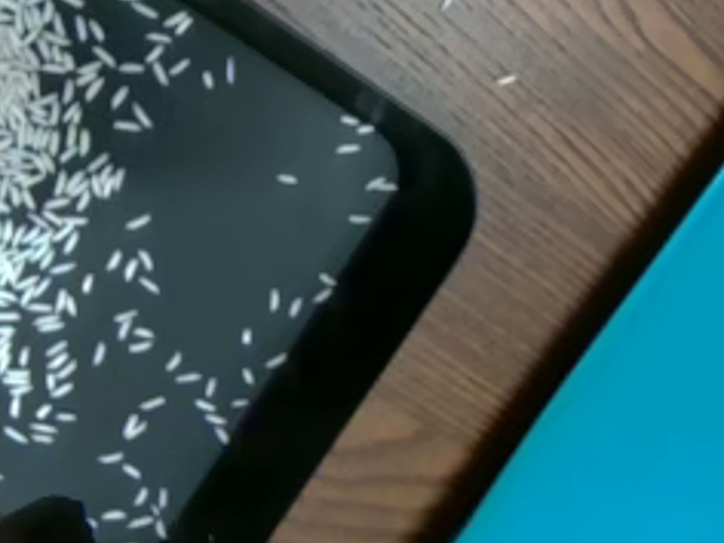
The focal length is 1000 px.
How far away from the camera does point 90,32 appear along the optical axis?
0.274 m

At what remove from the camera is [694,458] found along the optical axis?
377mm

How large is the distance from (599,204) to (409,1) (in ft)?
0.315

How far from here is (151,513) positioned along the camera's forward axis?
0.324m

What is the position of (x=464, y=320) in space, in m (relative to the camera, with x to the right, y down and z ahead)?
(0.035, 0.016, 0.334)

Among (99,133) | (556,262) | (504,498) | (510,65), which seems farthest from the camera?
(504,498)

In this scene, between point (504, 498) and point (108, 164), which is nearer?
point (108, 164)

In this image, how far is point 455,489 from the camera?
0.354m

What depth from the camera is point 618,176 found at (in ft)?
1.084

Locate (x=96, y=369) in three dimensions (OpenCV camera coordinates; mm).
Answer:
(-72, 27, 305)

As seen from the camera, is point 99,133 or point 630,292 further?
point 630,292

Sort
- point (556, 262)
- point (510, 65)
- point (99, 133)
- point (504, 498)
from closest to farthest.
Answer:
point (99, 133), point (510, 65), point (556, 262), point (504, 498)

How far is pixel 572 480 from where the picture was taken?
0.364m

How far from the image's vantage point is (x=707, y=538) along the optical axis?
393 mm

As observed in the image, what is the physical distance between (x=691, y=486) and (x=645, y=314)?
0.081 m

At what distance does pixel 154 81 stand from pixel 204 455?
0.114 metres

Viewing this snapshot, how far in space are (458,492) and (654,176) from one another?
13.0cm

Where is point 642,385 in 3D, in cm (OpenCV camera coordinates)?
(10.3, 4.2, 35.9)

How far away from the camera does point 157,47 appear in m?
0.279

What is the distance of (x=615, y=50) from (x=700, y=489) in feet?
0.593

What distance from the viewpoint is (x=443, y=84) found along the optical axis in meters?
0.304

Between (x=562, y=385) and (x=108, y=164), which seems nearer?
(x=108, y=164)

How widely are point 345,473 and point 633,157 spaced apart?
142 mm
